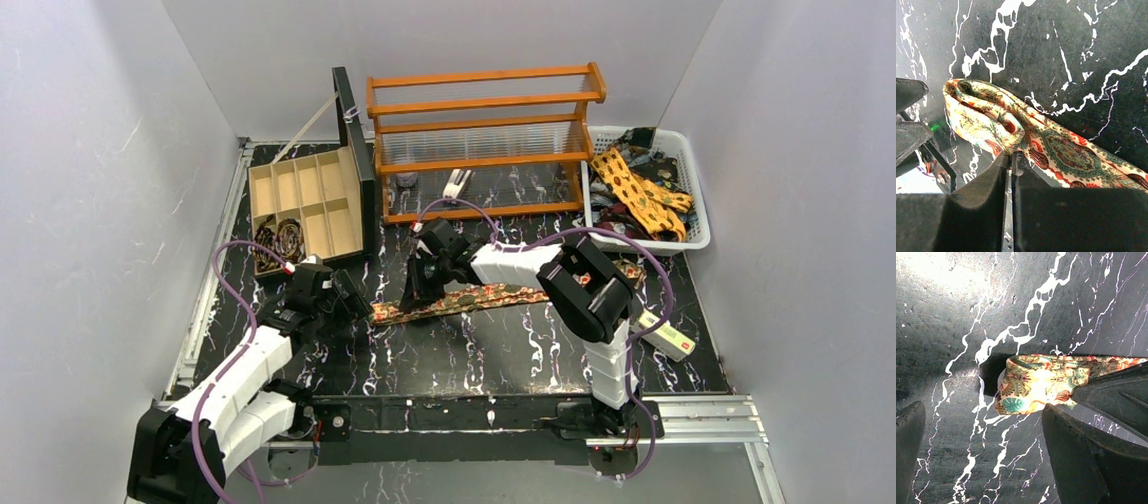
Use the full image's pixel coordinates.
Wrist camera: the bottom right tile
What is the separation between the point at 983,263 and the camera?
14.6 centimetres

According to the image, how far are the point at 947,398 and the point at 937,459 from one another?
0.06 metres

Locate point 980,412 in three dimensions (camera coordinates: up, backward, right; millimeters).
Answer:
(-29, -189, -35)

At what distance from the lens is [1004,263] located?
0.15 metres

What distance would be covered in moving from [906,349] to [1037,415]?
0.460 feet

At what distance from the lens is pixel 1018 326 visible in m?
0.18

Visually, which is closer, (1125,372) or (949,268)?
(949,268)

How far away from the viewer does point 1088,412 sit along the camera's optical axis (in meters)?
0.28

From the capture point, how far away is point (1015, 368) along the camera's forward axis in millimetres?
163

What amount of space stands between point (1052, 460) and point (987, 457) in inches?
4.06

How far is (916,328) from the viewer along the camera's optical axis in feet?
0.45

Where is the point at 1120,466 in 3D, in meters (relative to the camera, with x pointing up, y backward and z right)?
(-0.025, -0.067, 0.027)

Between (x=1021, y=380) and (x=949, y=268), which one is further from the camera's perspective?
(x=1021, y=380)

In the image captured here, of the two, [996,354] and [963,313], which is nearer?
[963,313]

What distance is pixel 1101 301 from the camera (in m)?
0.22

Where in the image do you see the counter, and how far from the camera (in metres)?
(899,331), 0.130 metres

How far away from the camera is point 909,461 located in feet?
0.36
